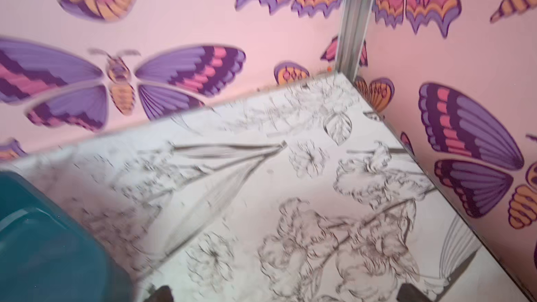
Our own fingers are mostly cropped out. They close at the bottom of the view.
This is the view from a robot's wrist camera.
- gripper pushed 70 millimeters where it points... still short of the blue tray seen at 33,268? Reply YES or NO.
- YES
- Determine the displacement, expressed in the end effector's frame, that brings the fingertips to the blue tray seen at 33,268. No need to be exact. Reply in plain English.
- The TCP reaches the blue tray seen at 33,268 after a tool-frame translation of 289 millimeters left, 124 millimeters down and 122 millimeters forward.
